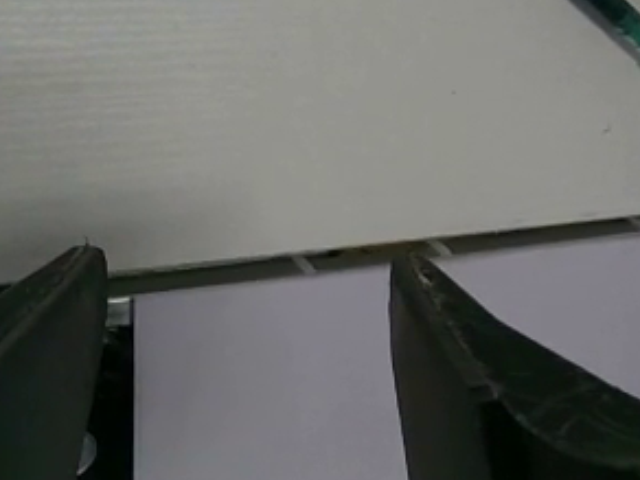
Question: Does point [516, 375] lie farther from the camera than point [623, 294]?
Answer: no

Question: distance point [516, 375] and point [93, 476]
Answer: 8.6 in

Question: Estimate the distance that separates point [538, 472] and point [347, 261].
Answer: 9.3 in

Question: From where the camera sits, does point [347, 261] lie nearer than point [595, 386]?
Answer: no

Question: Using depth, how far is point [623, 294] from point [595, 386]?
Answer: 11.3 in

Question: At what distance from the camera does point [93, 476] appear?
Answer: 11.0 in

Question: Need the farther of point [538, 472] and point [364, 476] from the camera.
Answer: point [364, 476]

